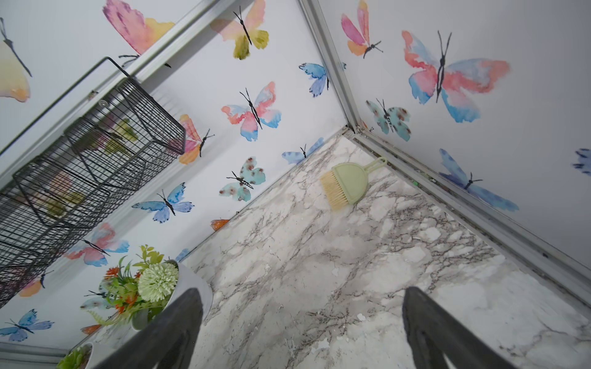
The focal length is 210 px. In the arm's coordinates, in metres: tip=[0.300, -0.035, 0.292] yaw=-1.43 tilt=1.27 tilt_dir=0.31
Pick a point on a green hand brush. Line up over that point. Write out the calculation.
Green hand brush: at (345, 182)
Going straight down, the gripper lands at: (400, 364)
Offset right in the picture: about -0.019 m
Offset up in the picture: about 0.310 m
Picture right, in the arm's axes = (cos(yaw), sin(yaw)) = (cos(-1.43), sin(-1.43)) = (0.140, -0.990)
Picture up, in the arm's axes = (-sin(yaw), cos(yaw)) = (0.990, 0.140)
Move = offset right * picture right + offset up * picture up = -0.019 * (0.140, -0.990) + 0.310 * (0.990, 0.140) = (0.304, 0.062) m
Goal = tip + move = (0.300, -0.035) + (0.304, 0.062) = (0.604, 0.027) m
Distance to move = sqrt(0.304^2 + 0.062^2) = 0.310 m
Lined up to begin with (within 0.02 m)? 0.310 >= 0.02, so no
